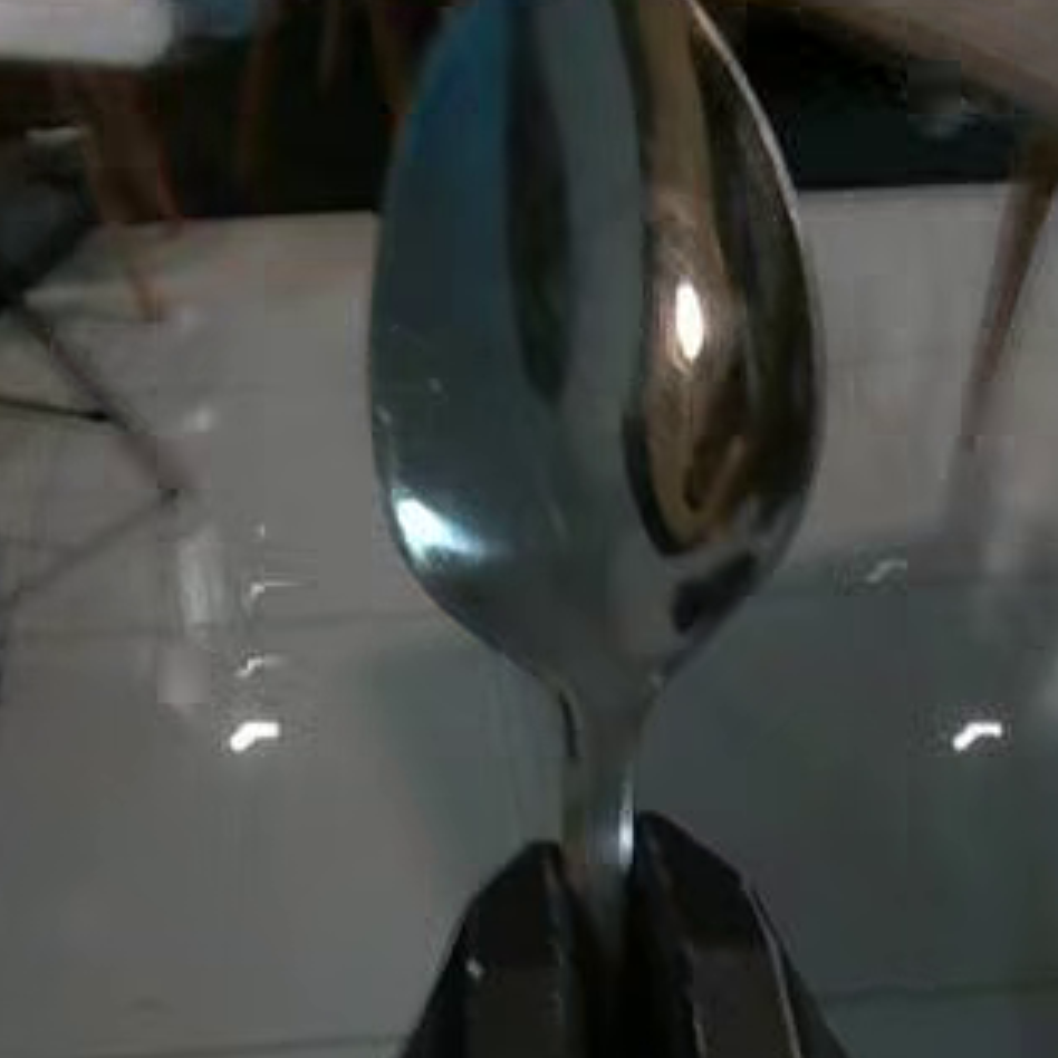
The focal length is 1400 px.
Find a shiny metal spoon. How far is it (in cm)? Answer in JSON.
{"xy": [587, 369], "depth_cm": 10.7}
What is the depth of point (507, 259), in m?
0.109
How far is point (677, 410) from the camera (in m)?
0.107
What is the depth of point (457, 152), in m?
0.113
